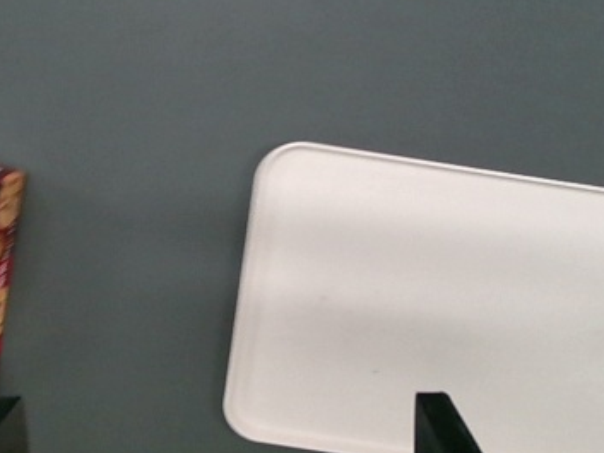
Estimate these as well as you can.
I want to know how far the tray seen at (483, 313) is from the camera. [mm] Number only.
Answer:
561
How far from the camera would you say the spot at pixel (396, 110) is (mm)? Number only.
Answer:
514
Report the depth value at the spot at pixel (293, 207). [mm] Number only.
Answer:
535
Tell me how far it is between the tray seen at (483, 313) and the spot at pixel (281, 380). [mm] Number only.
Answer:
178
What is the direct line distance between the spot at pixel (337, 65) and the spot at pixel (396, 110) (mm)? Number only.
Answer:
57
